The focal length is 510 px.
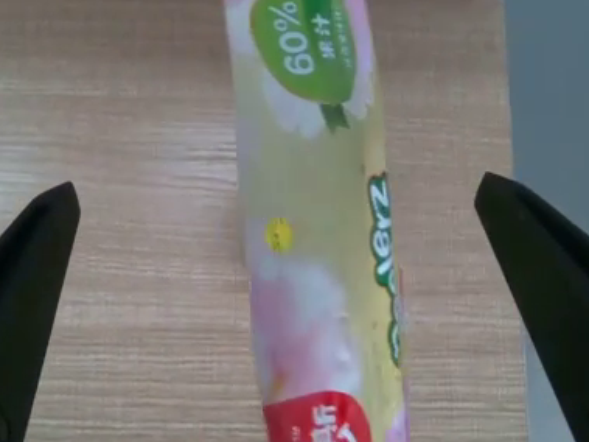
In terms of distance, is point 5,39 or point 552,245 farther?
point 5,39

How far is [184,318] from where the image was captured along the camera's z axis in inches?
11.31

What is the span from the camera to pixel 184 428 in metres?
0.28

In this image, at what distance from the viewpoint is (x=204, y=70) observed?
1.027ft

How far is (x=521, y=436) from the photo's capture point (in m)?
0.31

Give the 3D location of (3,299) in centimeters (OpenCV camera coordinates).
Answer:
(-5.0, 1.4, 8.1)

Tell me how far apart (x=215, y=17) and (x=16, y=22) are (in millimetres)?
125

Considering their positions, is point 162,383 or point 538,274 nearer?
point 538,274

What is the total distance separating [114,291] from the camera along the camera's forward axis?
0.28m

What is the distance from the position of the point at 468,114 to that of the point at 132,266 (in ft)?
0.74

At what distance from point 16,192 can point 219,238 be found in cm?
12.5

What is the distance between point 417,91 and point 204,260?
16.9 centimetres

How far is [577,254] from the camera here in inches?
3.94

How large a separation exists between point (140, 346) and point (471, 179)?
0.729 feet

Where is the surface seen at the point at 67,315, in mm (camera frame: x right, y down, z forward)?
(-131, 54, 278)

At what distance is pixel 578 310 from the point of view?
93mm

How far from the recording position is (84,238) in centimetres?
28.6

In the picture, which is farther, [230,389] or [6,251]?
[230,389]

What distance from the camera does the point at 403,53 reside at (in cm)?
32.8

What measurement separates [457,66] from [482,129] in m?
0.04

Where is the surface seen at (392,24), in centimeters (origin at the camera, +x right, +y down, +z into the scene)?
(6.1, -12.5, 33.0)
